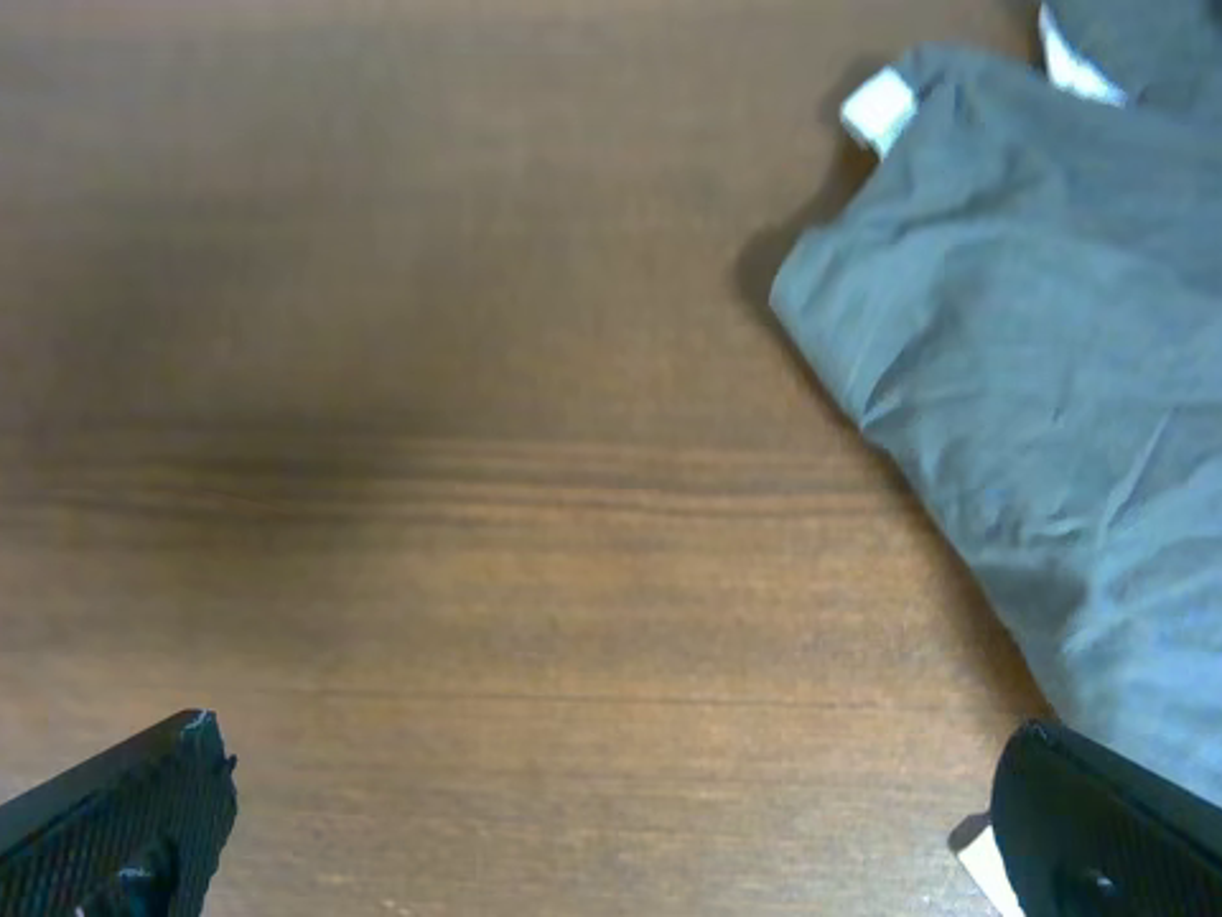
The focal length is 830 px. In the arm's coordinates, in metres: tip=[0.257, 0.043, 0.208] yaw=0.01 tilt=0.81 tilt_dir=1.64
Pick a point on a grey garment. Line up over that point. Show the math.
Grey garment: pixel (1108, 301)
Spot straight below the gripper: (648, 779)
Offset right in the image ≈ 0.171 m
Offset up in the image ≈ 0.162 m
Image right, in the arm's axes = (cos(yaw), sin(yaw)) = (cos(0.01), sin(0.01)) = (1.000, 0.010)
Image up, in the arm's axes = (-sin(yaw), cos(yaw)) = (-0.010, 1.000)
Move = offset right × image right + offset up × image up = 0.171 × (1.000, 0.010) + 0.162 × (-0.010, 1.000) = (0.169, 0.164) m
Target = tip + move = (0.257, 0.043) + (0.169, 0.164) = (0.426, 0.207) m
Length of the move = √(0.169² + 0.164²) = 0.235 m
Already lined up (within 0.02 m)? 0.235 ≥ 0.02, so no
